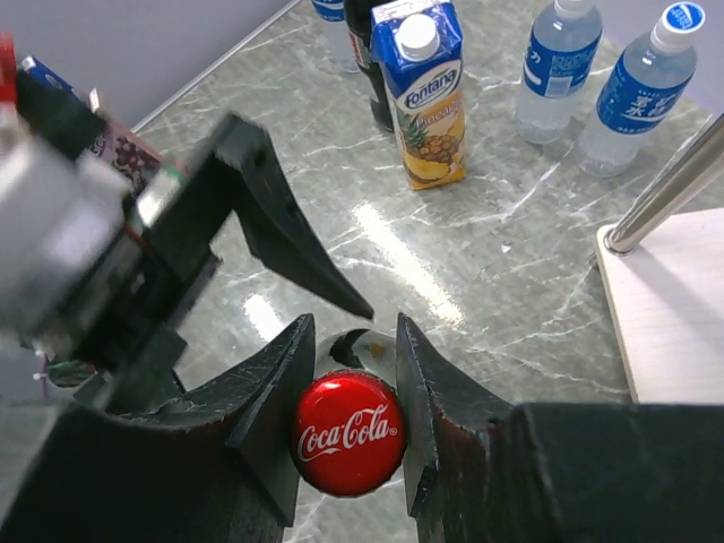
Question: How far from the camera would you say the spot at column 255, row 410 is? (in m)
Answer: 0.076 meters

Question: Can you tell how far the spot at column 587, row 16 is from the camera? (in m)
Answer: 0.382 meters

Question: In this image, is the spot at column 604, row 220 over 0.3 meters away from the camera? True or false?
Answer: true

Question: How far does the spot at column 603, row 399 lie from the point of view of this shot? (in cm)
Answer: 46.3 centimeters

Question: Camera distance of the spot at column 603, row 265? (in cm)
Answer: 44.2 centimeters

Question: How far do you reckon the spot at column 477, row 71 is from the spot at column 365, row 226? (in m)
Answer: 0.262 meters

